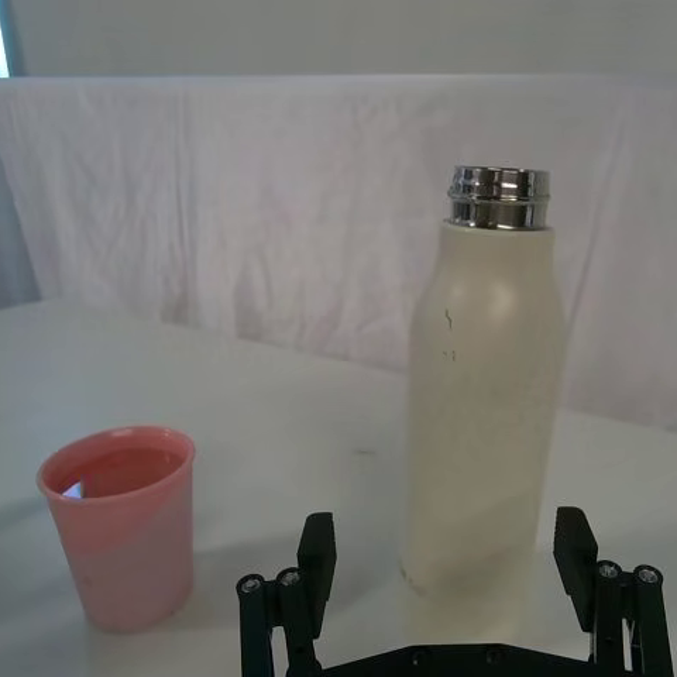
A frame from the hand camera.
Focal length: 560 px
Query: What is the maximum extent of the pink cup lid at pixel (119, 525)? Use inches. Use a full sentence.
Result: The true length of the pink cup lid at pixel (119, 525), not its pixel size, is 3.9 in.
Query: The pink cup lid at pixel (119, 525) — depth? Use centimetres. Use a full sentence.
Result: The pink cup lid at pixel (119, 525) has a depth from the camera of 24.4 cm.
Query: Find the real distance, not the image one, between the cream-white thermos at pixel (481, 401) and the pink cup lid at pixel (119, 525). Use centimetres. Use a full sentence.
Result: The distance from the cream-white thermos at pixel (481, 401) to the pink cup lid at pixel (119, 525) is 17.0 cm.
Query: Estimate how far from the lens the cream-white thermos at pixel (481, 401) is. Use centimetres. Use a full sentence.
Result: Relative to the camera, the cream-white thermos at pixel (481, 401) sits at a depth of 21.8 cm.
